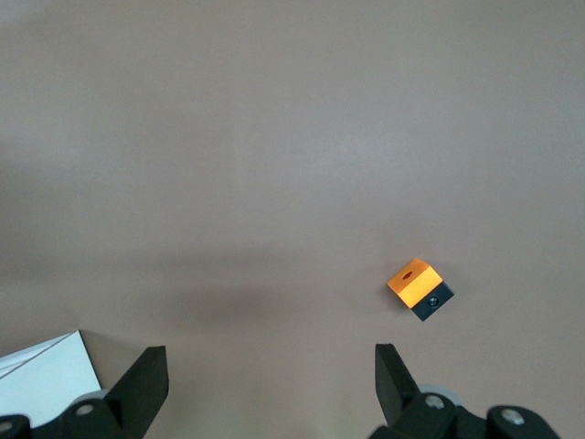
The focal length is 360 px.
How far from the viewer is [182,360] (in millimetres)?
672

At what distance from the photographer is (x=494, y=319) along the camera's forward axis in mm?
659

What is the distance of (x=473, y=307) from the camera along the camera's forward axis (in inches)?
25.89

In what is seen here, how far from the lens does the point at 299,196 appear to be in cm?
64.4

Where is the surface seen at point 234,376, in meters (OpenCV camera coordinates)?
(-0.115, 0.297, 0.674)

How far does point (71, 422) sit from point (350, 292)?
588 mm

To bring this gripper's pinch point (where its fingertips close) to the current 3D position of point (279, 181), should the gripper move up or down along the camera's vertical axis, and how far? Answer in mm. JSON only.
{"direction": "up", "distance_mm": 131}

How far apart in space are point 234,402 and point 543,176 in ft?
2.342

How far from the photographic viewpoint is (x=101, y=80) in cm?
63.0

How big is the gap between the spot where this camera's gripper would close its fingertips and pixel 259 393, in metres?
0.583

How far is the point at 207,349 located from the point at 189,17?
605 mm

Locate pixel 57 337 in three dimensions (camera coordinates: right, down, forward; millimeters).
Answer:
(-454, 222, 670)

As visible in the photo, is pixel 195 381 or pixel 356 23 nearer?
pixel 356 23

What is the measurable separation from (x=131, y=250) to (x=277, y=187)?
296 millimetres

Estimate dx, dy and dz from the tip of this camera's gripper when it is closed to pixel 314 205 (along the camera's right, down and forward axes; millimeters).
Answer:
(48, -88, 481)

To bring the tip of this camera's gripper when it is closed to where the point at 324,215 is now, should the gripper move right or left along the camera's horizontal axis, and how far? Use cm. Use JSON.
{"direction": "right", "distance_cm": 6.4}

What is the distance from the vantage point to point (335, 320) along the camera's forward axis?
662 mm

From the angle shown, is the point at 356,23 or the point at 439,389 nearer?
the point at 356,23

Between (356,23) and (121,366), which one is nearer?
(356,23)

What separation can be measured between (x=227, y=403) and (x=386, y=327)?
0.339 m

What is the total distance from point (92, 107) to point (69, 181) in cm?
14.2

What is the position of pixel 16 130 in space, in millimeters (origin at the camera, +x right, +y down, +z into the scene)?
(-507, -165, 640)

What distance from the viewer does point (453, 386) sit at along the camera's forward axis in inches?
26.41

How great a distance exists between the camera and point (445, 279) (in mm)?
654

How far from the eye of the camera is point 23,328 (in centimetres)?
67.0
